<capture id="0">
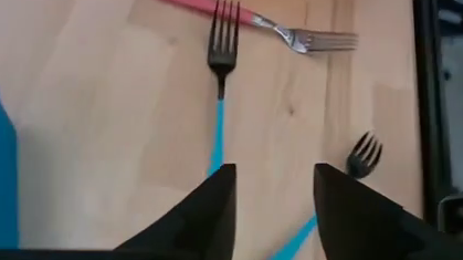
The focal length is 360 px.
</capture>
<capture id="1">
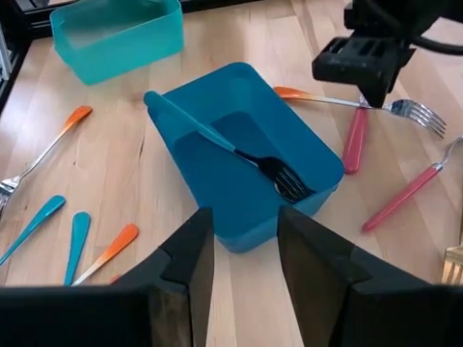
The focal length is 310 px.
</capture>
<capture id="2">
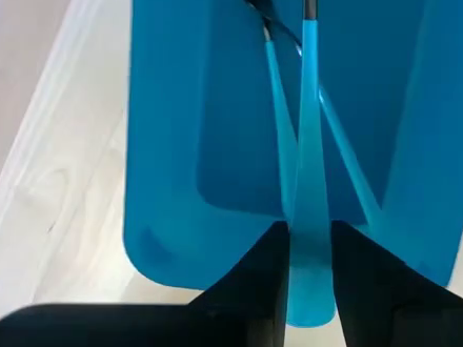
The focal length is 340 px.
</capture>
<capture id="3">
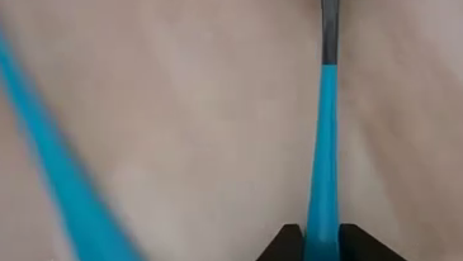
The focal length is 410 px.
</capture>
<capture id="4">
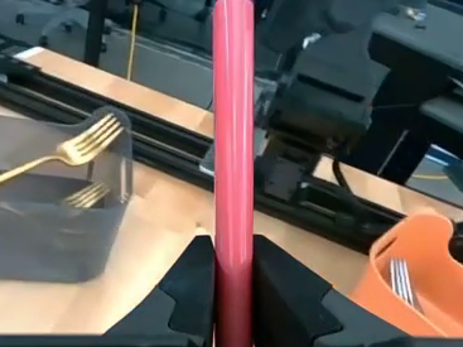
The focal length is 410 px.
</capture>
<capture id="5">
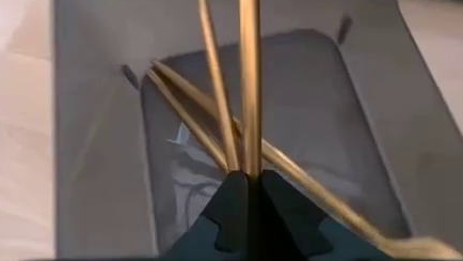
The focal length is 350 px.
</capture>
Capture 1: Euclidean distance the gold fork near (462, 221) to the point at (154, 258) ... 33.1 cm
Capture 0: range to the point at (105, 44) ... 30.1 cm
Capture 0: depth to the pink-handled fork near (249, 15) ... 32.8 cm
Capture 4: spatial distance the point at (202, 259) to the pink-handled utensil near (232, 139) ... 2.7 cm
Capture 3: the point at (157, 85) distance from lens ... 12.5 cm
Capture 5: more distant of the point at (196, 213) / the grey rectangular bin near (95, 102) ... The grey rectangular bin near (95, 102)
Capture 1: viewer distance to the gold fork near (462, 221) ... 30.4 cm
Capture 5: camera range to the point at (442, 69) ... 19.2 cm
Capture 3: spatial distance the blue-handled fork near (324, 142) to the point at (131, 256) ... 6.0 cm
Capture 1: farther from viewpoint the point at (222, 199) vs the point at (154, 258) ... The point at (222, 199)
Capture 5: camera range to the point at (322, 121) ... 18.7 cm
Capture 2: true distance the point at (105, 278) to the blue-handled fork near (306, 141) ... 17.5 cm
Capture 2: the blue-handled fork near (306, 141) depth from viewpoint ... 9.9 cm
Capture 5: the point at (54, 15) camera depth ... 23.3 cm
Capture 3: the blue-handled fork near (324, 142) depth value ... 10.7 cm
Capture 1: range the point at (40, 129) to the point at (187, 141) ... 22.3 cm
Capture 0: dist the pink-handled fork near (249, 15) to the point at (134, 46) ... 10.8 cm
